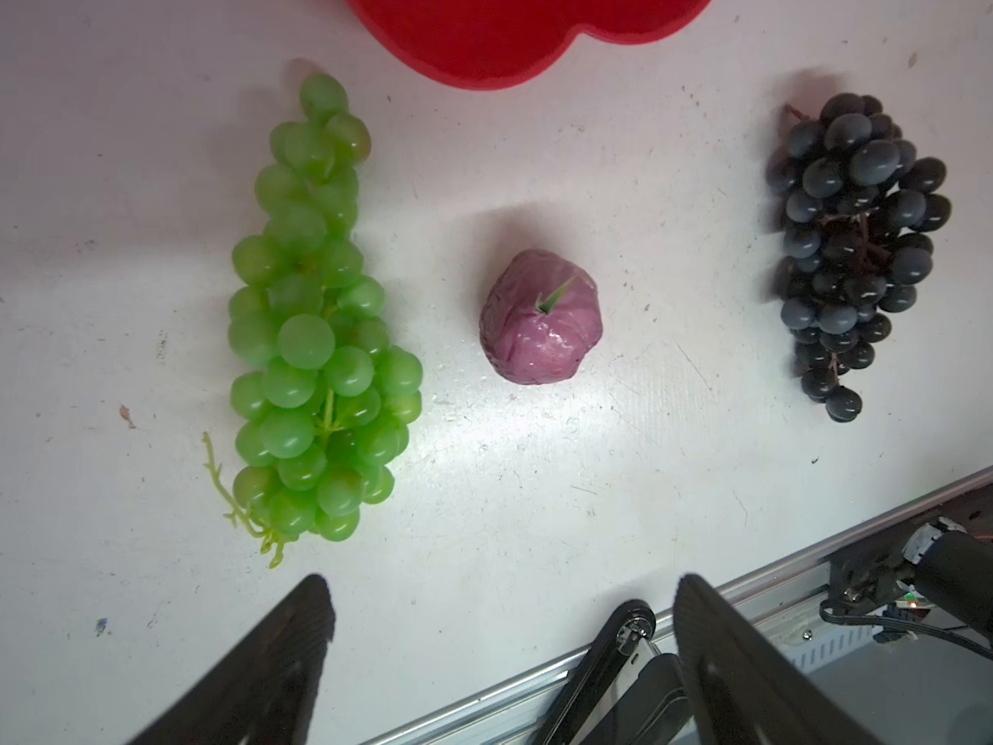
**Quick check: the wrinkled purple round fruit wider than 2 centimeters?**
yes

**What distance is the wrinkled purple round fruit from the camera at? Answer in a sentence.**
Measured from the camera, the wrinkled purple round fruit is 17.6 centimeters away.

